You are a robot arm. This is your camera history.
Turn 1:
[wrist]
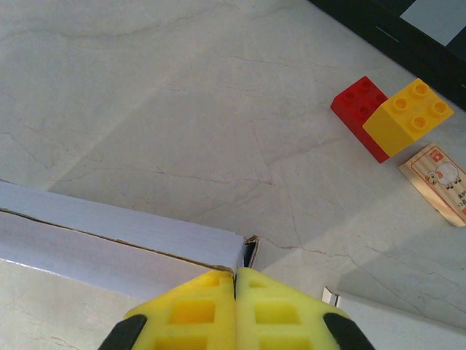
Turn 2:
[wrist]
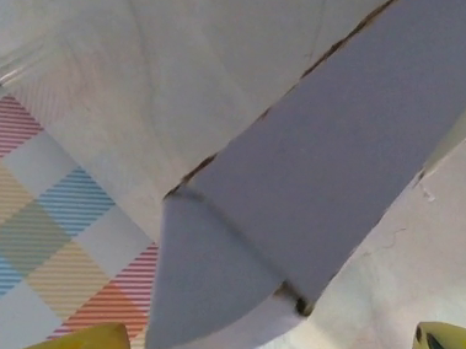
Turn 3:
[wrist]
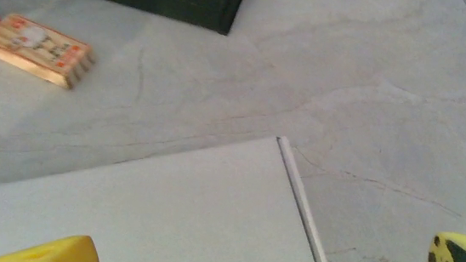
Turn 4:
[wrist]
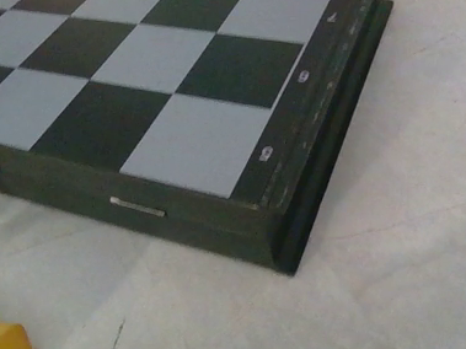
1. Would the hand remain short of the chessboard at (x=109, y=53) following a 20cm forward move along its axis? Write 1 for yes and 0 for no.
0
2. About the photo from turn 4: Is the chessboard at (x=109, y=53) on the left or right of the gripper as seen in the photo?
left
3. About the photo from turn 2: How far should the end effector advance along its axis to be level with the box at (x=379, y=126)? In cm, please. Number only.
2.9
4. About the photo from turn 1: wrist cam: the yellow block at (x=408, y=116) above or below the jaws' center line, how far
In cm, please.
2.6 up
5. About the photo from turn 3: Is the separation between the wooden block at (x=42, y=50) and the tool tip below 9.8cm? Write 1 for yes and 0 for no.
0
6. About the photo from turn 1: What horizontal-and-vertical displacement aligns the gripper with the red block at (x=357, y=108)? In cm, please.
9.8 right and 2.1 up
